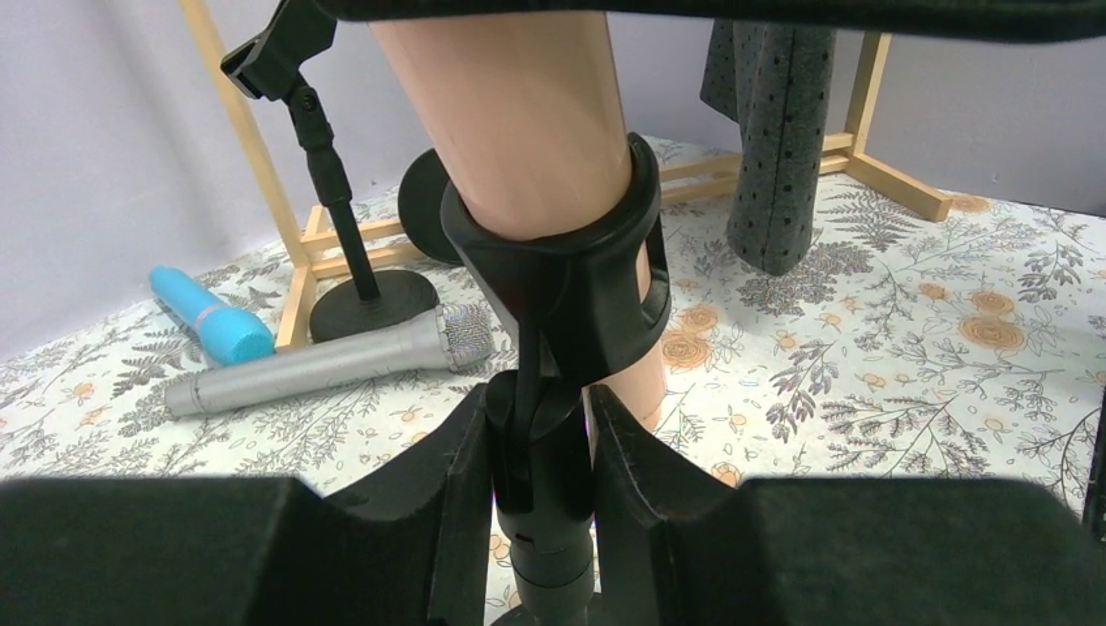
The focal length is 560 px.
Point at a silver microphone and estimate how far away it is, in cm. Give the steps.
Location: (444, 339)
Edges: (169, 386), (491, 330)
Span in the image = sqrt((491 - 169)**2 + (386 - 330)**2) = 327 px
Actual span ~ 23.2 cm
Depth = focal length * actual span / span in the image = 560 * 23.2 / 327 = 39.7 cm
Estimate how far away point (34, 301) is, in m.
0.51
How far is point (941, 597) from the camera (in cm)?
3.0
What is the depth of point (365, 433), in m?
0.38
